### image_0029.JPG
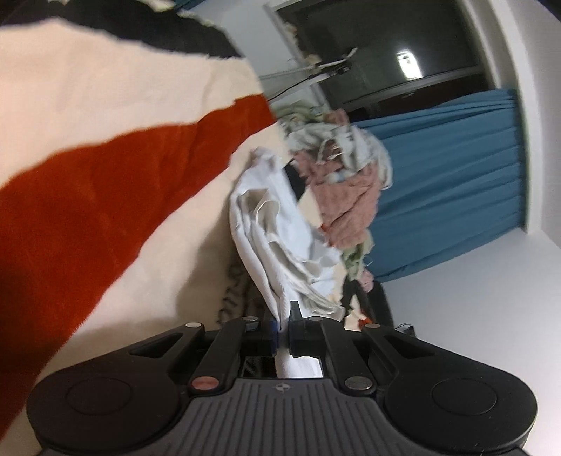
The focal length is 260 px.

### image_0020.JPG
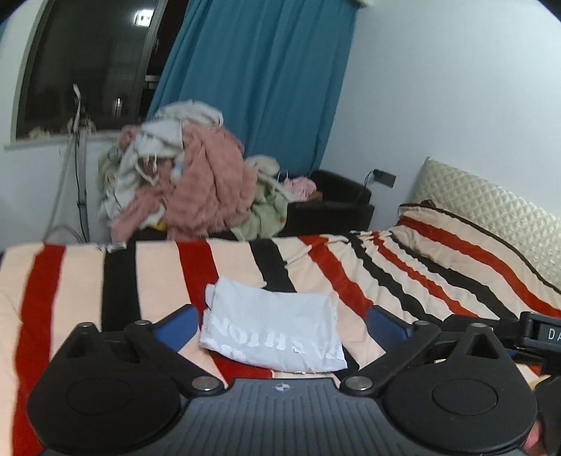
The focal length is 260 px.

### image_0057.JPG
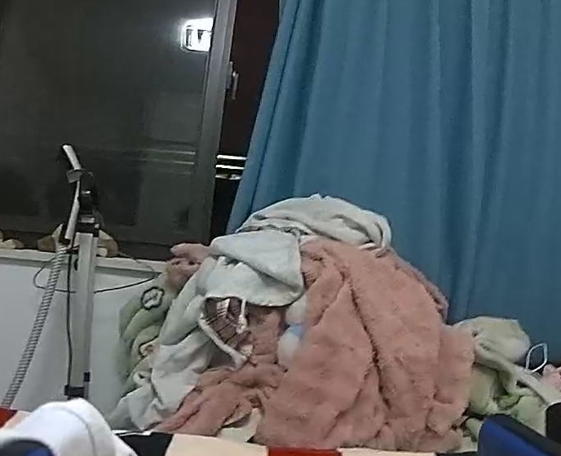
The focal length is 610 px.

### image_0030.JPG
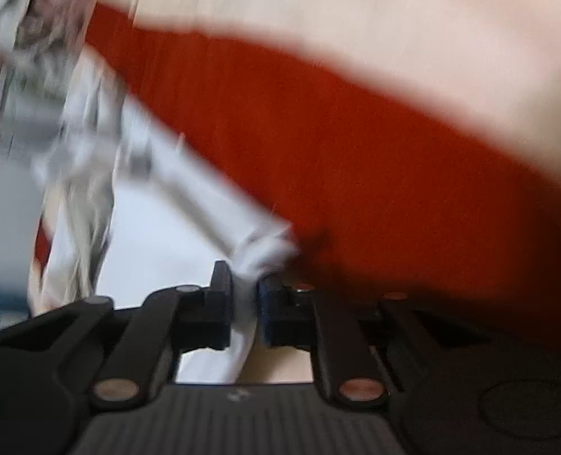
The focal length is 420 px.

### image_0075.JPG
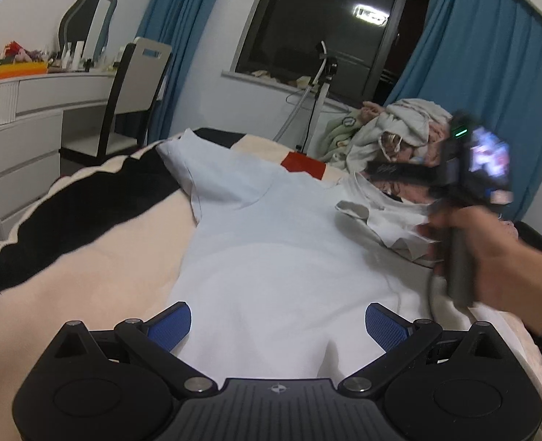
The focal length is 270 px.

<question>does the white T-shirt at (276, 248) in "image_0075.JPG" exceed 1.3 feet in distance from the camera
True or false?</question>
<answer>false</answer>
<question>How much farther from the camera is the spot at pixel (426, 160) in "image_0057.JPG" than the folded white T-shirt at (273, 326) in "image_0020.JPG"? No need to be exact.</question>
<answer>5 feet</answer>
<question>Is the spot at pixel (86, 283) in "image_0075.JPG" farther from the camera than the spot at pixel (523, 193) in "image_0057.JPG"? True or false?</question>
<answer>false</answer>
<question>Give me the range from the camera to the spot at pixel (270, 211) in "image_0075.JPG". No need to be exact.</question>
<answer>roughly 1 foot</answer>
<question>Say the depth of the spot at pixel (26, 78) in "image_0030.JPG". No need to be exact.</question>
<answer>roughly 4 feet</answer>
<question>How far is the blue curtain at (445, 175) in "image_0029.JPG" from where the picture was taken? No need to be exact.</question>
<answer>roughly 6 feet</answer>
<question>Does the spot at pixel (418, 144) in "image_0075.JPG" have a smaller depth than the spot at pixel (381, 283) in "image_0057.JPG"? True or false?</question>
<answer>true</answer>
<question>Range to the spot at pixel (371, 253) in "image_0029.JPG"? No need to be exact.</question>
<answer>roughly 7 feet</answer>
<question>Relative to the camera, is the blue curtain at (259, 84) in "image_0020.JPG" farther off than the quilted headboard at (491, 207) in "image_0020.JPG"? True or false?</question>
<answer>true</answer>
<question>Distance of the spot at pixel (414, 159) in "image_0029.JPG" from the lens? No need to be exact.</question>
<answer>roughly 5 feet</answer>
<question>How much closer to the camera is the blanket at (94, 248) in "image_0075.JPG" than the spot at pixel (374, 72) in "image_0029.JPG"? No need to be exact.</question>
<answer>4 feet</answer>
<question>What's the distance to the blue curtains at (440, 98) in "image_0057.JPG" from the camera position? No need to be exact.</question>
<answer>roughly 6 feet</answer>
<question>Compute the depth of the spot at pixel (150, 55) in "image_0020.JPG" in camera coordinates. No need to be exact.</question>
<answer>roughly 4 feet</answer>
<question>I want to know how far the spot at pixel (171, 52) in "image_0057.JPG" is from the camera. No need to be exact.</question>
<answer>roughly 7 feet</answer>
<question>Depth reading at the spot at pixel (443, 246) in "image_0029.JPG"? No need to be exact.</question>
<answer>roughly 7 feet</answer>
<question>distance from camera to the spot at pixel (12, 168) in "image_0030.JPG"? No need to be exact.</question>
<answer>roughly 5 feet</answer>
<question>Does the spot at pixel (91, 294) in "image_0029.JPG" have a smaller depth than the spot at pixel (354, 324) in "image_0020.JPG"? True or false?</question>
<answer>true</answer>
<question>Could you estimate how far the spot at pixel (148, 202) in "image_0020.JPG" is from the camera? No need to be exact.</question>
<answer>roughly 4 feet</answer>
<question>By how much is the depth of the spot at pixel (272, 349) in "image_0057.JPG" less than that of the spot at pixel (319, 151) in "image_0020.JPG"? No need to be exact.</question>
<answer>3 feet</answer>
